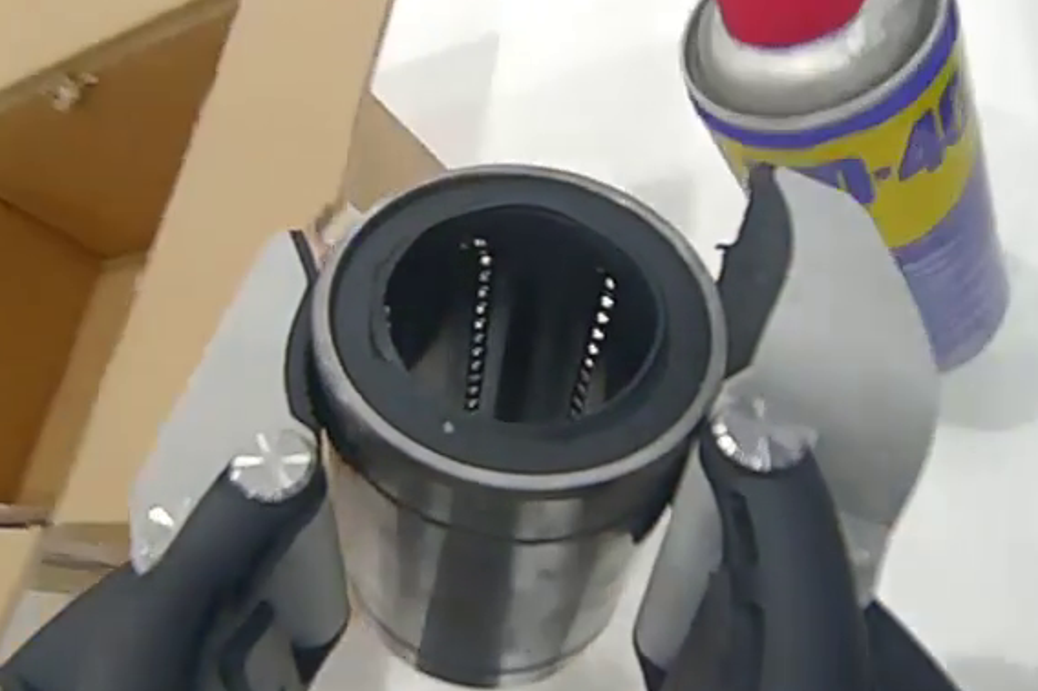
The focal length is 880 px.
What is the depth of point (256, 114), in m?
0.30
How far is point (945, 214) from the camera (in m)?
0.23
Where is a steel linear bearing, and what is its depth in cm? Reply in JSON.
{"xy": [512, 485], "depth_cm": 9.2}
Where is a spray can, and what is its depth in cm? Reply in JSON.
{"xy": [847, 112], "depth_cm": 19.6}
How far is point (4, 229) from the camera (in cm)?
58.2
